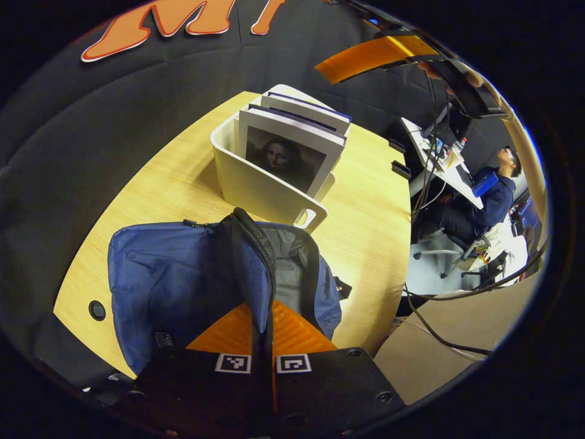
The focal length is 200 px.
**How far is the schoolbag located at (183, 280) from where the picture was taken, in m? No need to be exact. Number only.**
0.26

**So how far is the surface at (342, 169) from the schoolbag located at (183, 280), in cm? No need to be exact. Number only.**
53

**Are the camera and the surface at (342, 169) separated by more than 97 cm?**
No

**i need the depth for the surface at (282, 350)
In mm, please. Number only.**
77

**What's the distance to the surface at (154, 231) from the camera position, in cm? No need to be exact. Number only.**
26

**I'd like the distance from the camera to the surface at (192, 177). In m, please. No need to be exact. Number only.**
0.43

